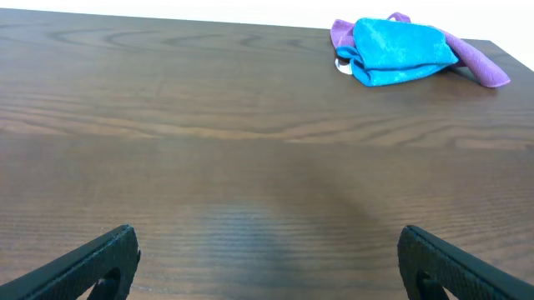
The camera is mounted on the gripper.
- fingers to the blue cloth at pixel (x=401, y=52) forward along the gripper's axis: 36.9 cm.
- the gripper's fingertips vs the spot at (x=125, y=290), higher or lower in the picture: Higher.
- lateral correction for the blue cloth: Right.
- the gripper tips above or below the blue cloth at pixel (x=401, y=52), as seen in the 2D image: Below.
